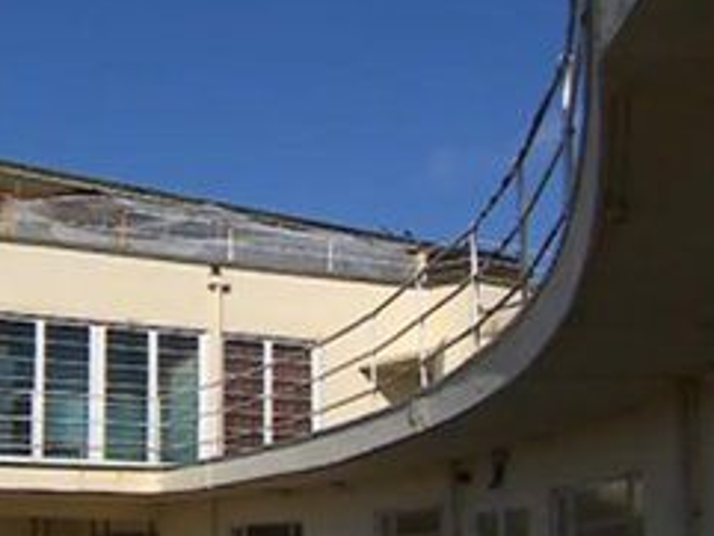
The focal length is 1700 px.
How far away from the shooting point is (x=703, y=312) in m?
8.92

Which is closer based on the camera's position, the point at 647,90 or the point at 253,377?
the point at 647,90

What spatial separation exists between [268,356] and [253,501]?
3.55 metres

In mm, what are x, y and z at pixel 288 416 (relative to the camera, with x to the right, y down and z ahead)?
(-1041, 2263, 25870)

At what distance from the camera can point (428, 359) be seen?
16.5 metres

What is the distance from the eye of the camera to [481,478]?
16438 mm

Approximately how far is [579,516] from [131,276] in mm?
11904

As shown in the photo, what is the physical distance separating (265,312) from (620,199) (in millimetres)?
19414

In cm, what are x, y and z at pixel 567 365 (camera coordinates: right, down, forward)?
(127, 60, 1045)

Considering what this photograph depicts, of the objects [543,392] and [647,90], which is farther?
[543,392]

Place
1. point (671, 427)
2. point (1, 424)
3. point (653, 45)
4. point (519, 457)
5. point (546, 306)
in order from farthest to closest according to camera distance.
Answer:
point (1, 424), point (519, 457), point (671, 427), point (546, 306), point (653, 45)

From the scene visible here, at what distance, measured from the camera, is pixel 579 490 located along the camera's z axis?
547 inches

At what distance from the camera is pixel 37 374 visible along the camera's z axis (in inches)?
921

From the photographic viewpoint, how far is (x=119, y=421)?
2391 cm

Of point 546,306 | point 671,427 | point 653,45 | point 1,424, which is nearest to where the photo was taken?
point 653,45

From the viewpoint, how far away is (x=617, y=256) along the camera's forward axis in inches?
293

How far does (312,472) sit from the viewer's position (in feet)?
61.1

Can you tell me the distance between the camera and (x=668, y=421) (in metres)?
11.7

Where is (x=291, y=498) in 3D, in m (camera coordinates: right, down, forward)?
(-0.83, 2.94, 21.48)

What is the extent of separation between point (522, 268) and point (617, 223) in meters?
3.97

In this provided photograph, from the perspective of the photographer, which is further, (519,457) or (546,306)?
(519,457)

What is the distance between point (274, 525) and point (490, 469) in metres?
6.30

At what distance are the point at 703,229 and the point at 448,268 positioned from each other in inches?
769
